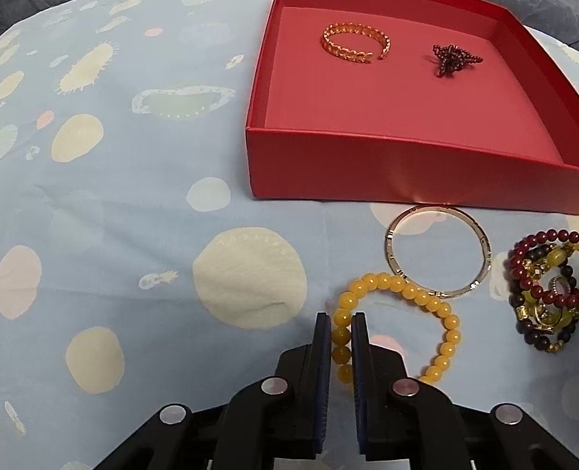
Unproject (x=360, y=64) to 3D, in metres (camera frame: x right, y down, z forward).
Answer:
(0.052, -0.135, 0.234)

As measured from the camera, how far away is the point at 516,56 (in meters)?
0.241

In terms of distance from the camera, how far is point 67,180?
7.09 inches

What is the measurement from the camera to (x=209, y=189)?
0.581 feet

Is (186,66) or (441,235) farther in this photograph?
(186,66)

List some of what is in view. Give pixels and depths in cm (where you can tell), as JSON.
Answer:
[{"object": "yellow bead bracelet", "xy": [396, 325]}, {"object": "red box", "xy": [426, 178], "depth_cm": 15.2}]

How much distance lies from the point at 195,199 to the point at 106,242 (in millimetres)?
56

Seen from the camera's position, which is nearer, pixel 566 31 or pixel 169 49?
pixel 169 49

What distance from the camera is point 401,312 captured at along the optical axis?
148 mm

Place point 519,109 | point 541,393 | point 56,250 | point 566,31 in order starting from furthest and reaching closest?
point 566,31 → point 519,109 → point 56,250 → point 541,393

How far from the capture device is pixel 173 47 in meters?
0.244

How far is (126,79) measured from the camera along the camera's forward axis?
22.4 centimetres

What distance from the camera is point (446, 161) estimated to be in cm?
13.8

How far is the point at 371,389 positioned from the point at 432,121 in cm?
19.5

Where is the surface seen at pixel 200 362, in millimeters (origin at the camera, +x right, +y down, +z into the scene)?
(-41, 56, 137)

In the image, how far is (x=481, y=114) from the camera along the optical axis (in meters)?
0.216

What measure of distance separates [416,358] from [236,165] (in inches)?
5.48

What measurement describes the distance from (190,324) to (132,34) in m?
0.288
